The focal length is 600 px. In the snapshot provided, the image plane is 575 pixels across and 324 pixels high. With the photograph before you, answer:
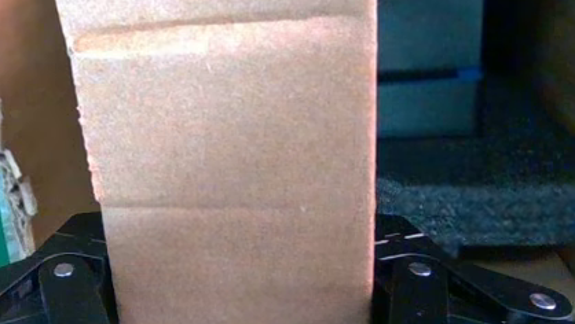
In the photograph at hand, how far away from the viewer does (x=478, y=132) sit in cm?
43.0

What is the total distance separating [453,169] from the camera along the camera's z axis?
15.34 inches

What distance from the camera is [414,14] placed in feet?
1.38

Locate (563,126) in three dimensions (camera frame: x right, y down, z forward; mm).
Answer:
(181, -23, 436)

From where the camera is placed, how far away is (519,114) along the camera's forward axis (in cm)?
45.5

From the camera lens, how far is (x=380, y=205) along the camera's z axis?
14.90 inches

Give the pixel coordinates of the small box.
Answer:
(223,116)

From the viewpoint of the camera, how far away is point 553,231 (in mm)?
376

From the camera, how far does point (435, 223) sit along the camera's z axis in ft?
1.24

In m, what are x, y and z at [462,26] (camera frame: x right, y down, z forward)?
(0.114, -0.090, 0.425)

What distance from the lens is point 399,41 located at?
42.7cm
